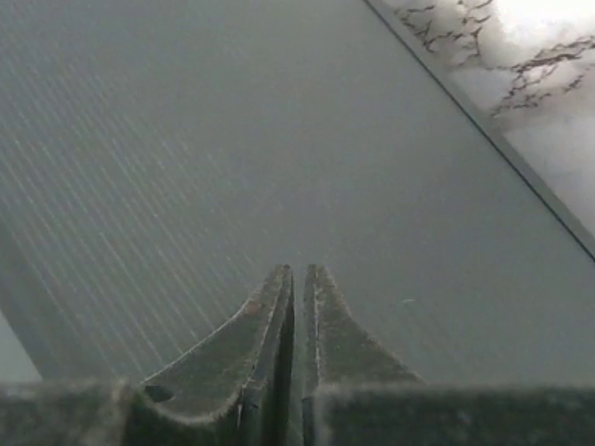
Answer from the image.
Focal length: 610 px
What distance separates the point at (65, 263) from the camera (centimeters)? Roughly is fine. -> 15 cm, roughly.
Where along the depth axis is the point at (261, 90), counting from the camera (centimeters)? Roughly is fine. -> The point at (261, 90) sits about 22 cm away.
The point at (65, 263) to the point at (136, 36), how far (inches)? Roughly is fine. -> Best guess: 4 in.
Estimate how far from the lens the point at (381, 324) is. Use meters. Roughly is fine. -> Roughly 0.18 m.
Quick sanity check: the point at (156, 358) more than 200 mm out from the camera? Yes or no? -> No
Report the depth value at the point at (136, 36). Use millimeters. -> Maybe 204 mm.
